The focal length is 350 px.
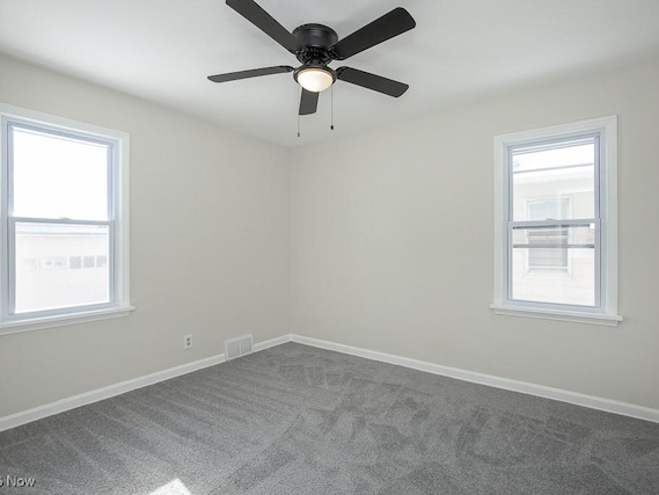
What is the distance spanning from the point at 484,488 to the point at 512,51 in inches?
109

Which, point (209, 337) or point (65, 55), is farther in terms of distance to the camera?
point (209, 337)

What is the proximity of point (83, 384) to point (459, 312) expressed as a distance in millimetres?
3350

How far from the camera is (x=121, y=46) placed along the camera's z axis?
2.44 m

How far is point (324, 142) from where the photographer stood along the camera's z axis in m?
4.45

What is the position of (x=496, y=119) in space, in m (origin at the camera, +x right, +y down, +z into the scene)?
(1.54, -1.17, 3.18)

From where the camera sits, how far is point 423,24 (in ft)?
7.04

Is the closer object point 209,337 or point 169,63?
point 169,63

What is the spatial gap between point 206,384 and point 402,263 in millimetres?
2280

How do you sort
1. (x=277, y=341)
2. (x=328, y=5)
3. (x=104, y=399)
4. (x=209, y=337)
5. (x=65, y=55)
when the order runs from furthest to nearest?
(x=277, y=341), (x=209, y=337), (x=104, y=399), (x=65, y=55), (x=328, y=5)

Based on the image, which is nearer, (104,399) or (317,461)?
(317,461)

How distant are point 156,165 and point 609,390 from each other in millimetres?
4348

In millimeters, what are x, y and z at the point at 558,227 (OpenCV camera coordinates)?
(1976, -169, 2954)

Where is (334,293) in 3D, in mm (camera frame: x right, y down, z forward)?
(65, 580, 4395)

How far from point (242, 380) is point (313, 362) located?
32.5 inches

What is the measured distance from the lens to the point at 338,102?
3292 millimetres

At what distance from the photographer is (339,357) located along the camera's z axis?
4064 millimetres

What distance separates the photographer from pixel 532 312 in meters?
2.99

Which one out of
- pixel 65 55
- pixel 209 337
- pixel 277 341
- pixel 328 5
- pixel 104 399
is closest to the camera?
pixel 328 5

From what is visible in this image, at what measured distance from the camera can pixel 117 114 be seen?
10.4ft

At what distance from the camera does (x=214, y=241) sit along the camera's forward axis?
12.9 feet

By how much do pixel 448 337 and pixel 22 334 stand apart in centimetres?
355

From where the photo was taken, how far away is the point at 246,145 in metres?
4.26
